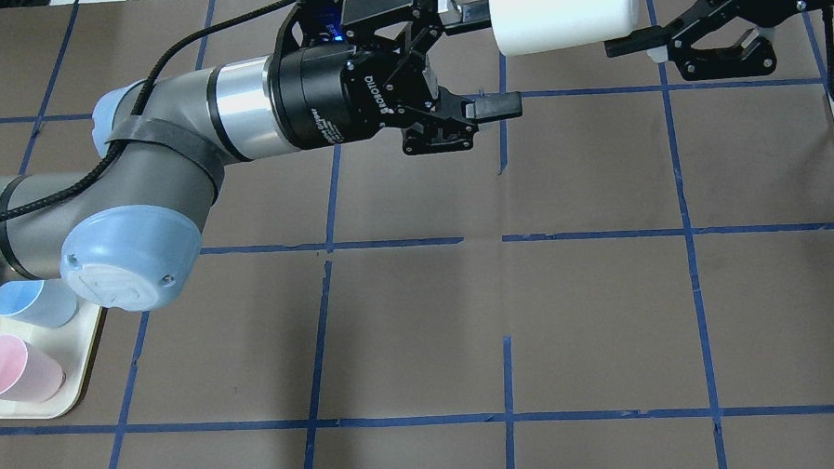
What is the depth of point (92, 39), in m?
1.084
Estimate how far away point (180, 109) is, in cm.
47.9
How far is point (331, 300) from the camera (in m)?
0.863
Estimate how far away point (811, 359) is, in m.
0.797
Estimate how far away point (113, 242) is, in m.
0.405
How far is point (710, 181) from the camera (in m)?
0.903
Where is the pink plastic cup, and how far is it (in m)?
(1, 366), 0.807 m
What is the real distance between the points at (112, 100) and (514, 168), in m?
0.543
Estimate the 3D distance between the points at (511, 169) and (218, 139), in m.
0.503
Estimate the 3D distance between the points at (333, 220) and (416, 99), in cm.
45.4
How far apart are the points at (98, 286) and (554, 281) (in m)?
0.549
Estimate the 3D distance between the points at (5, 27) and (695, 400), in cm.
124.2
